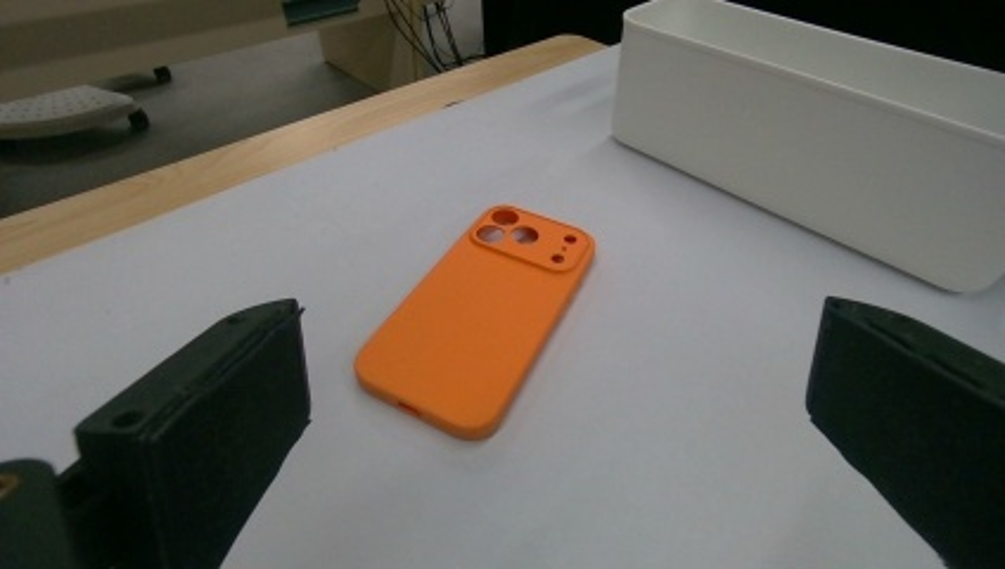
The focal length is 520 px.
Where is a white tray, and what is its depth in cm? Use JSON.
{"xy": [835, 124], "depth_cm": 29.5}
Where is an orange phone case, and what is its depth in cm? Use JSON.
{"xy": [444, 361], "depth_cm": 24.3}
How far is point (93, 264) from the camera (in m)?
0.296
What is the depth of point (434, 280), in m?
0.281
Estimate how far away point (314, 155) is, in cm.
42.7
